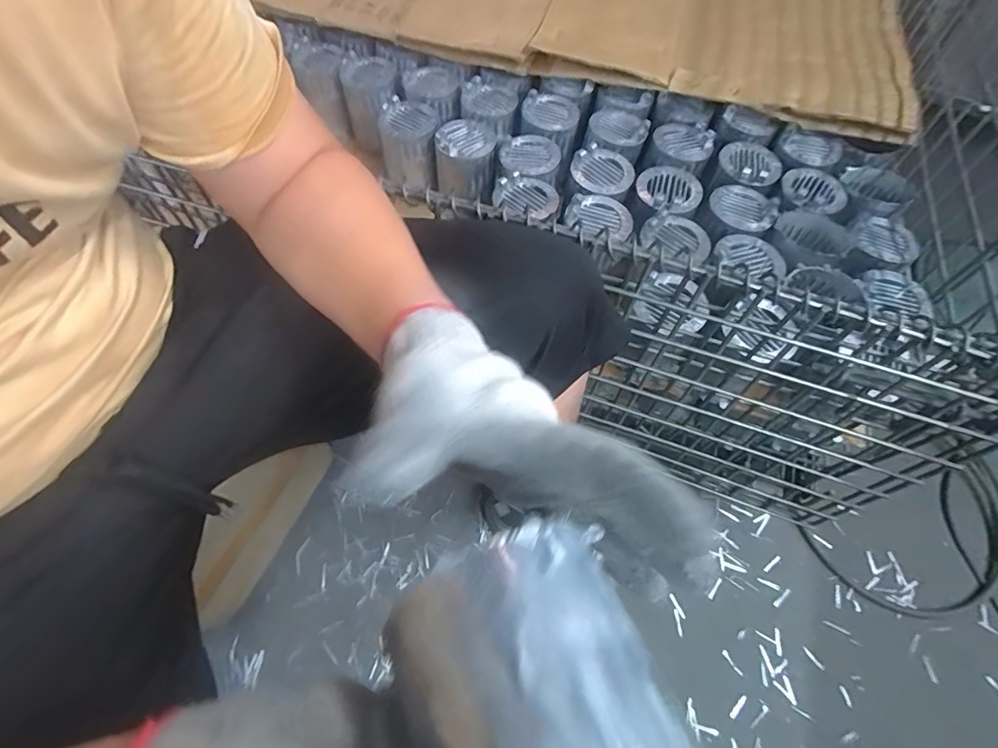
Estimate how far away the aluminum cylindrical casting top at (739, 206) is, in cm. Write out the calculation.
Opposite edges: (710, 194), (772, 224)
Physical size ≈ 9.0 cm
Apparent size = √((772 − 710)² + (224 − 194)²) = 69 px
Focal length ≈ 470 px
Distance = focal length × physical size / apparent size = 470 × 9.0 / 69 = 61.3 cm
